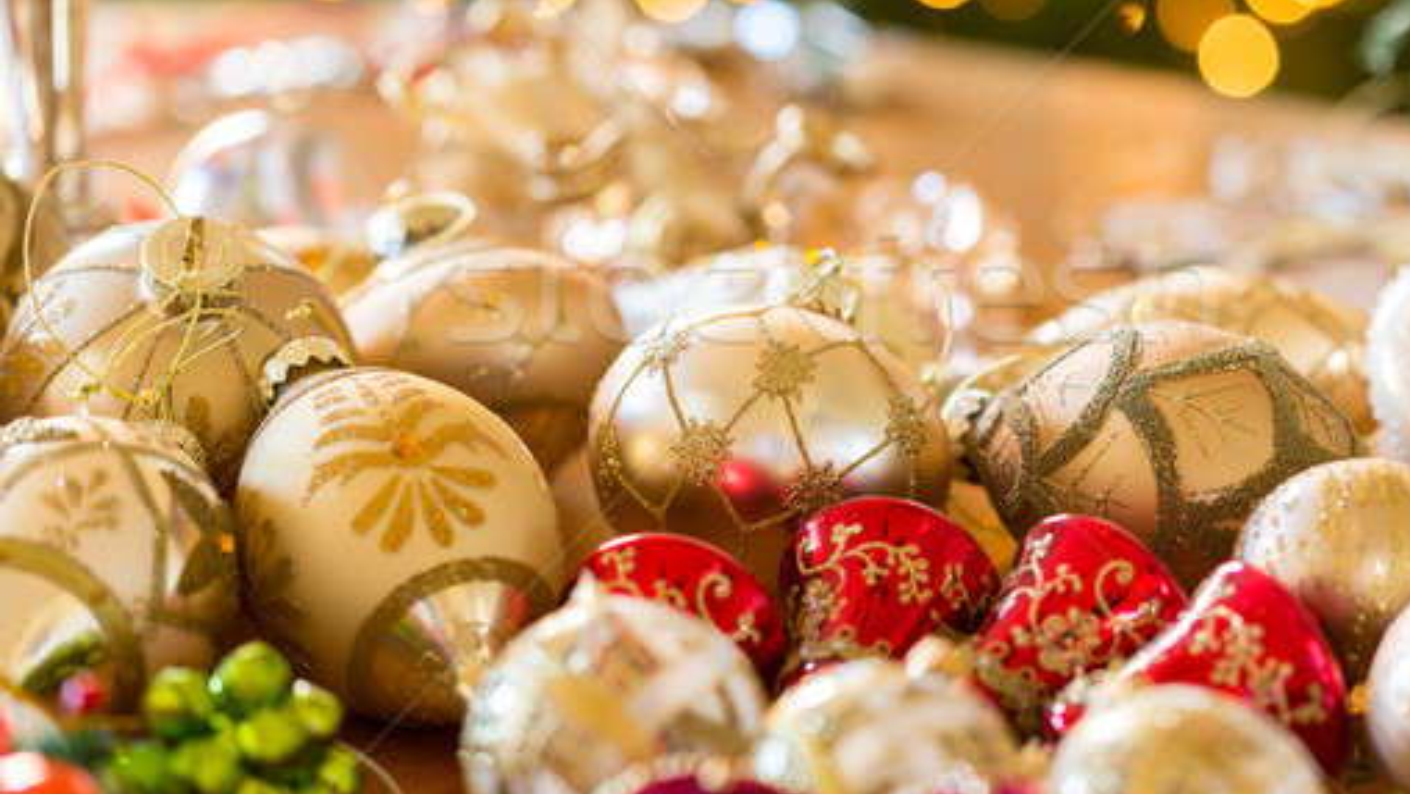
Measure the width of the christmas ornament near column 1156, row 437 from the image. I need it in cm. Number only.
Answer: 5.6
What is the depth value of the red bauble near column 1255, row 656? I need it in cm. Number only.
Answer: 59.6
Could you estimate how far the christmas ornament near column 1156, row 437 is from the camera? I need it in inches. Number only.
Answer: 26.3
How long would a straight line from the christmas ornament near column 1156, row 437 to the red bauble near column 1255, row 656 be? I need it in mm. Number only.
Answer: 83
